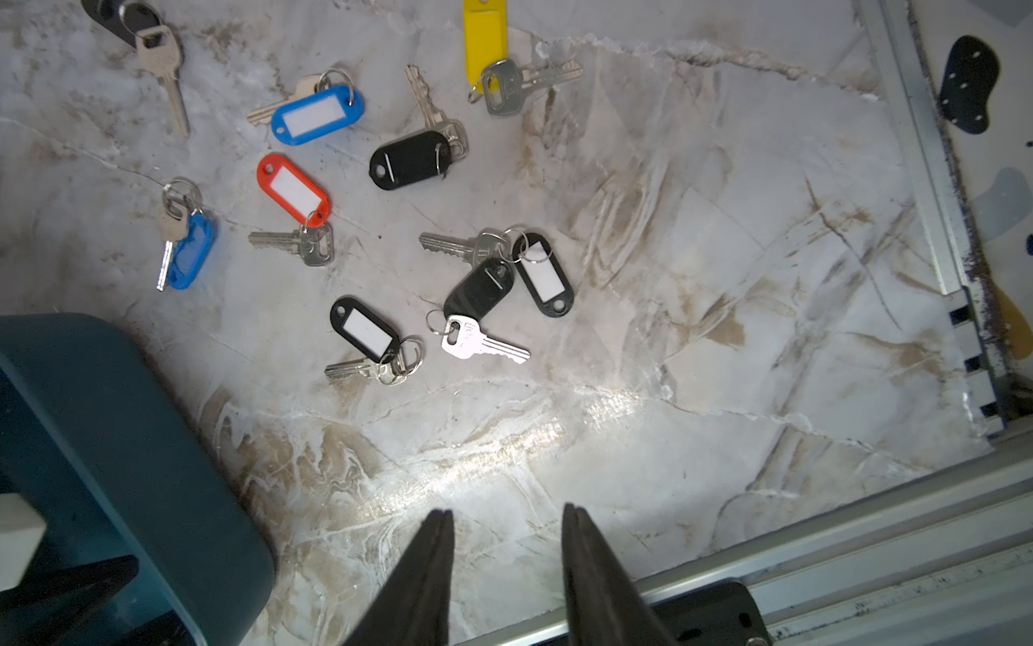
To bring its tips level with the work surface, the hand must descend 12.6 cm.
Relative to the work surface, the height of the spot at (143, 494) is 5.0 cm.
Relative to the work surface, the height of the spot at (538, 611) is 0.0 cm.
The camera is 21.1 cm above the work surface.
